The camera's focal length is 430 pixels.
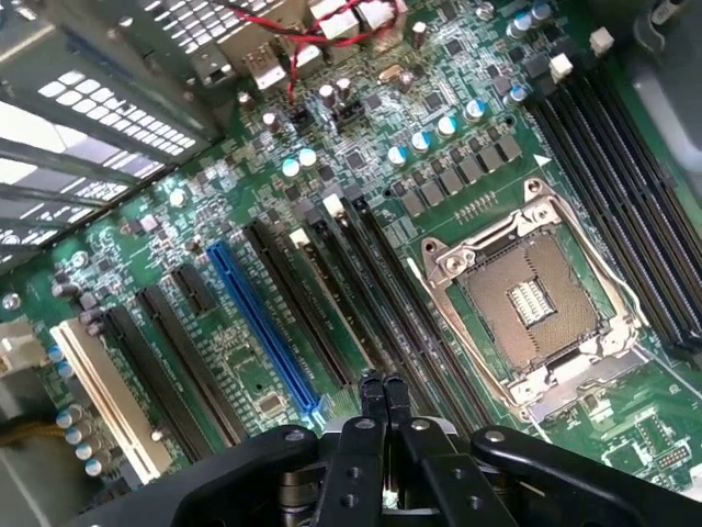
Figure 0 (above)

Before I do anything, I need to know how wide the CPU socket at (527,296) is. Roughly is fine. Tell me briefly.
Something like 78 millimetres.
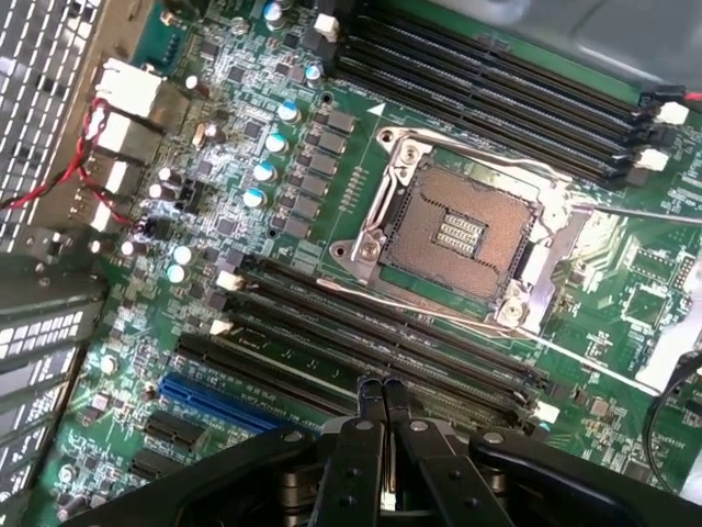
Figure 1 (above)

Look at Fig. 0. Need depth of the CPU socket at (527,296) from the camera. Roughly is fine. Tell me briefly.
205 millimetres, roughly.
